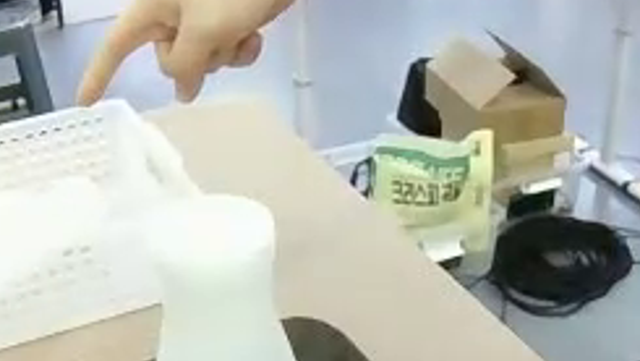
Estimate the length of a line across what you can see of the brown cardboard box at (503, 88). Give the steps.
Actual span ≈ 26.6 cm
Edge pixels: (436, 110), (543, 76)
Apparent span = √((543 - 436)² + (110 - 76)²) = 112 px
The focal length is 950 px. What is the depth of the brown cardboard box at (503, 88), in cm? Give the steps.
Distance = focal length · actual span / apparent span = 950 · 26.6 / 112 = 225.6 cm
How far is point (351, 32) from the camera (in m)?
3.827
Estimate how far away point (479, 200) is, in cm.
207.5
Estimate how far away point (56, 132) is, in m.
0.723
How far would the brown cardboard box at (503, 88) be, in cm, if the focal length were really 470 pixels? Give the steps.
Distance = focal length · actual span / apparent span = 470 · 26.6 / 112 = 111.6 cm
